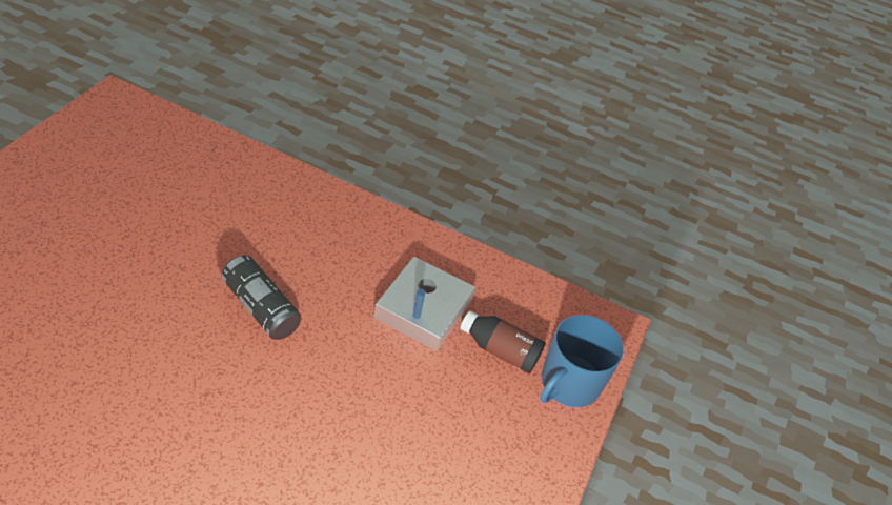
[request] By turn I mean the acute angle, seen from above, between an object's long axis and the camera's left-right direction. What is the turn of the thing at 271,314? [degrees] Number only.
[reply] 49
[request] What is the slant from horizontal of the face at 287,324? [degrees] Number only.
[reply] 89
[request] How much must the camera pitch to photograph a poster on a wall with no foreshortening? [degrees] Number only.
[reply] 47
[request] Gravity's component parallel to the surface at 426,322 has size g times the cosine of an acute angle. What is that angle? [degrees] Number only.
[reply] 89
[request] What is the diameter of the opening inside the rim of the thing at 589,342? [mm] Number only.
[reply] 92
